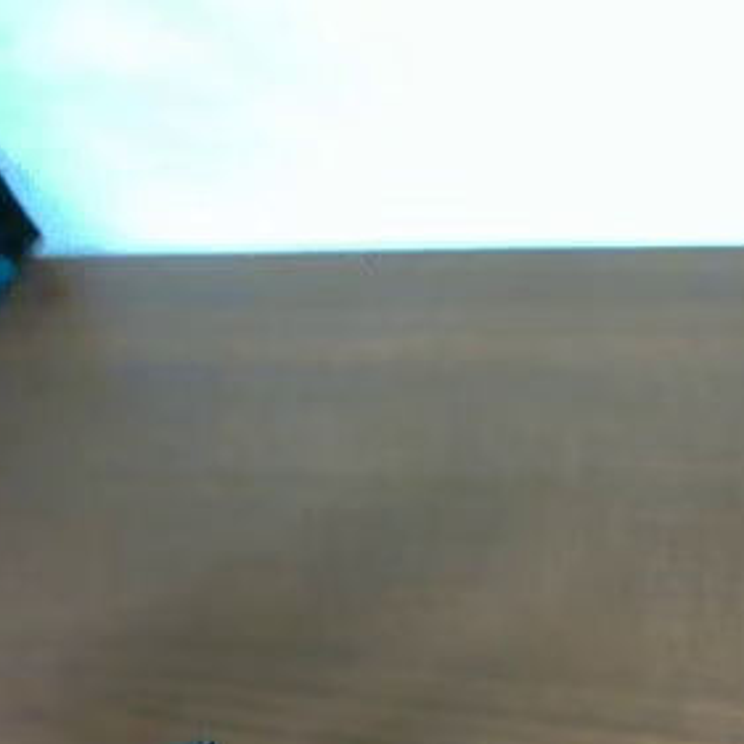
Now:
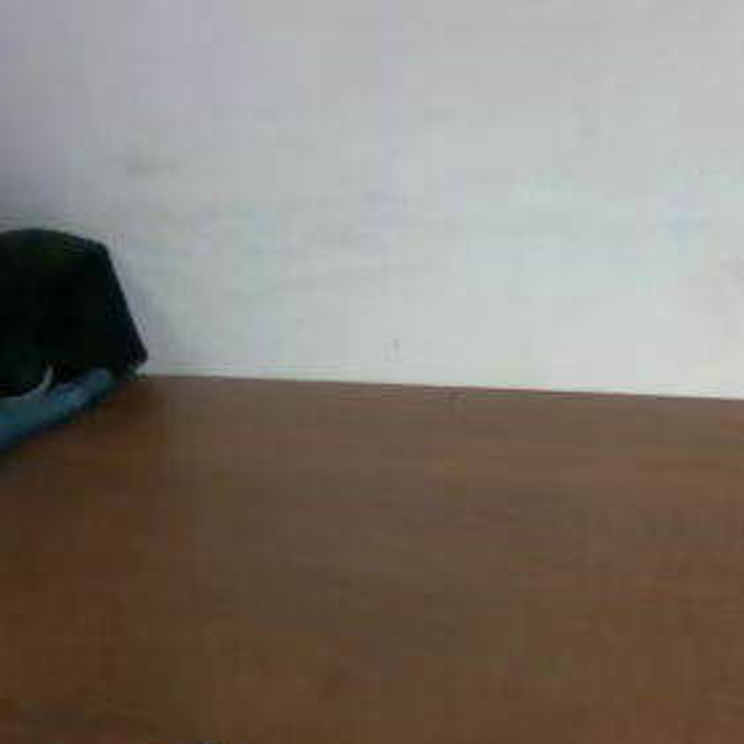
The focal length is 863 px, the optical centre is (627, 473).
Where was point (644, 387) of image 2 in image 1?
[558, 238]
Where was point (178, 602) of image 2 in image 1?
[160, 516]
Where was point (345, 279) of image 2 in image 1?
[239, 146]
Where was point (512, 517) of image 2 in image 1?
[451, 398]
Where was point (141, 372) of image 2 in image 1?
[39, 254]
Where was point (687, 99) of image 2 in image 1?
out of view
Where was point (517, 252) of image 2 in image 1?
[416, 111]
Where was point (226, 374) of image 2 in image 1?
[131, 249]
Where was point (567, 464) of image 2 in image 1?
[495, 334]
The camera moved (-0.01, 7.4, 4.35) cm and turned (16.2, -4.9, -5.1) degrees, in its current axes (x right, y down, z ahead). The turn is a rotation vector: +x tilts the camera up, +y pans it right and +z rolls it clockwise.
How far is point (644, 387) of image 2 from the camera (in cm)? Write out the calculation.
Same point in image 1: (558, 238)
Lens distortion: small
Corrected for the turn = (558, 238) rotated by (-16.2, 4.9, 5.1) degrees = (643, 486)
Disparity in y = 486 − 387 = 99 px
Pixels from centre = 486 − 473 = 13 px
Depth = (focal length × move down − pixels from centre × move ahead) / disparity = (863 × 7.4 − 13 × 4.35) / 99 = (6386.2 − 56.55) / 99 = 6329.65 / 99 = 63.9 cm
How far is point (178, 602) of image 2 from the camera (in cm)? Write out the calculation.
Same point in image 1: (160, 516)
Lens distortion: small
Corrected for the turn = (160, 516) rotated by (-16.2, 4.9, 5.1) degrees = (219, 723)
Disparity in y = 723 − 602 = 121 px
Pixels from centre = 723 − 473 = 250 px
Depth = (focal length × move down − pixels from centre × move ahead) / disparity = (863 × 7.4 − 250 × 4.35) / 121 = (6386.2 − 1087.5) / 121 = 5298.7 / 121 = 43.8 cm
